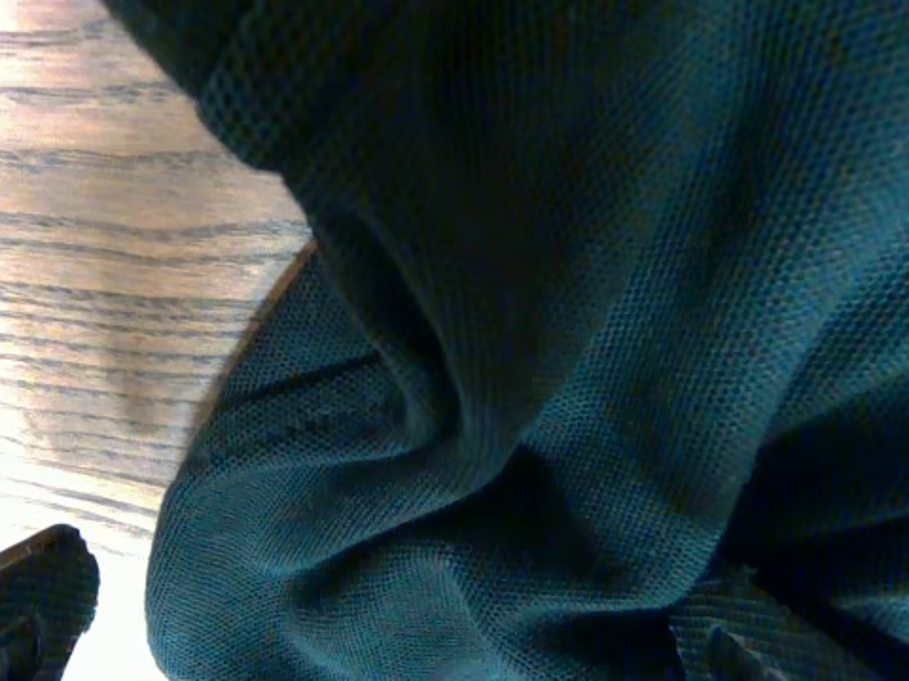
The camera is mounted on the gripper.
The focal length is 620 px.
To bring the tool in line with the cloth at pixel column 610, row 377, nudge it right.
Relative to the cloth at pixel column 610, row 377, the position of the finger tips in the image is lower.
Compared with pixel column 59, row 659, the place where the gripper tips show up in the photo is higher.
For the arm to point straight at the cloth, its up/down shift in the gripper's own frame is 3.3 centimetres up.
